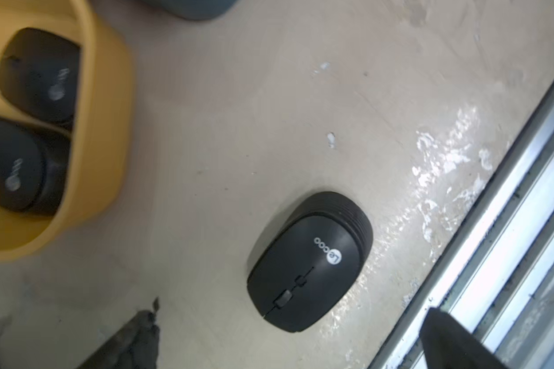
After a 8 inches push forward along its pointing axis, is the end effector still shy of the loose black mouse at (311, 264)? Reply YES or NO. NO.
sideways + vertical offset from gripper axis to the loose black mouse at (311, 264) 0.3 inches to the right, 2.3 inches down.
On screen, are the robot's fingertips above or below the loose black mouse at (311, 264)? Below.
